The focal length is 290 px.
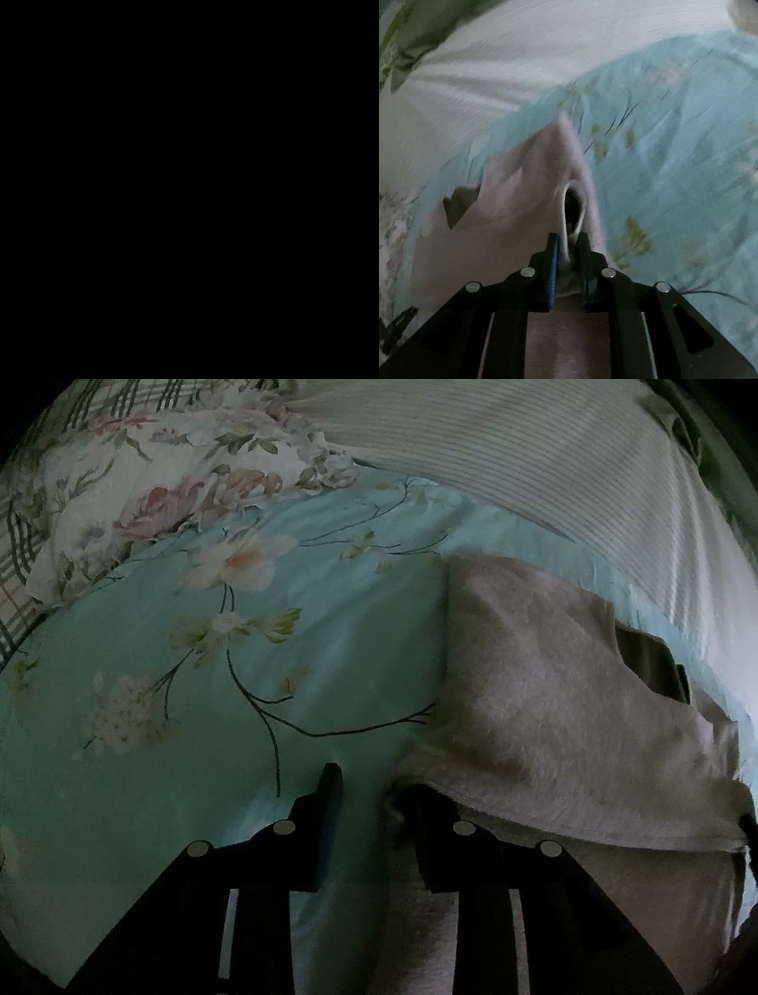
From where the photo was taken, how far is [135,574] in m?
0.178

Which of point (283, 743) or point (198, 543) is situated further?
point (198, 543)

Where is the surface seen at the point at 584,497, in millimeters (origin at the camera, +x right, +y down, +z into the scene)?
(277, -261, 240)

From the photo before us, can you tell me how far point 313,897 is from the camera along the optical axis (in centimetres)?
8.9

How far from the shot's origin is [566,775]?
0.349 ft

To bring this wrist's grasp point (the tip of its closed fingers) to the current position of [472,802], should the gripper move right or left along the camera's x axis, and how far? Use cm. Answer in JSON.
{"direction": "right", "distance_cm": 3.7}

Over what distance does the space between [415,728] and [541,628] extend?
114mm

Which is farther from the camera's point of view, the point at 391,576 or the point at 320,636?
the point at 391,576

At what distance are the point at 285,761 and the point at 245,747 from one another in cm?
1.9

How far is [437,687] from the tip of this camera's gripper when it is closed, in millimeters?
57

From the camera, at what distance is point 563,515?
27.4 centimetres

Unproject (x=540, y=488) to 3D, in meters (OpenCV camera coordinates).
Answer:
(0.218, -0.272, 0.263)

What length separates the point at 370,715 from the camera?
13.9 centimetres

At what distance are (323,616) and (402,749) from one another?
0.311 feet

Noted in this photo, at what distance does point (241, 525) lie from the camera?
0.759 feet

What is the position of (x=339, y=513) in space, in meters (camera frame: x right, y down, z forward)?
(-0.033, -0.182, 0.249)

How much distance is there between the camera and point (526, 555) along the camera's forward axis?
251mm

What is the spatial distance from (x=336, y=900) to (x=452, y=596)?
0.609 ft

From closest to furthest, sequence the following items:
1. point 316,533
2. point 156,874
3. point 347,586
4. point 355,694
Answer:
point 156,874 → point 355,694 → point 347,586 → point 316,533

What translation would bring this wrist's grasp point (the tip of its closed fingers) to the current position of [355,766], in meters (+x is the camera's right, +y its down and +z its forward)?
(-0.007, -0.005, -0.007)

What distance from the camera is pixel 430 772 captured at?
0.345 feet

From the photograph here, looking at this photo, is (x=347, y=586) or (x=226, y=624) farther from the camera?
(x=347, y=586)

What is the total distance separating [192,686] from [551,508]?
436 millimetres

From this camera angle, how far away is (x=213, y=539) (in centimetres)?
21.6

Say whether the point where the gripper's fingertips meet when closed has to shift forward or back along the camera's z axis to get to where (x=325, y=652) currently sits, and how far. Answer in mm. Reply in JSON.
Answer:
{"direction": "forward", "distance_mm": 27}

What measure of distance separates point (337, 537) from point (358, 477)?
166 mm

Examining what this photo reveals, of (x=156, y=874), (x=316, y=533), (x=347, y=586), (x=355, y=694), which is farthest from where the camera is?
(x=316, y=533)
